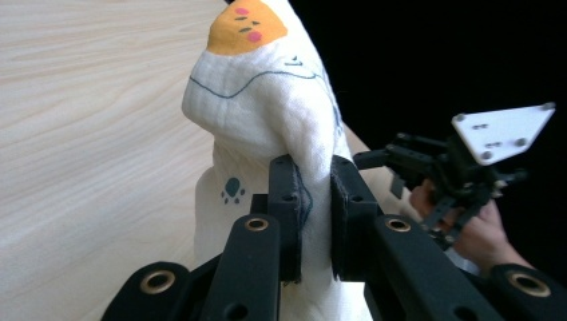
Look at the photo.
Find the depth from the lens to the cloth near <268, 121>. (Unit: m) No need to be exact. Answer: 0.10 metres
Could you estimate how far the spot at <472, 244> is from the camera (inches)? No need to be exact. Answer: 12 inches
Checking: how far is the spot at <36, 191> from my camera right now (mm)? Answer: 188 millimetres
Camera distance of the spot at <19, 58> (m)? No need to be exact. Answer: 0.23 metres
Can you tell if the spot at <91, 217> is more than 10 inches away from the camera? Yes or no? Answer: no
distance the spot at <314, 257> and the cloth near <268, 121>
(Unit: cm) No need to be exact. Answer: 5 centimetres
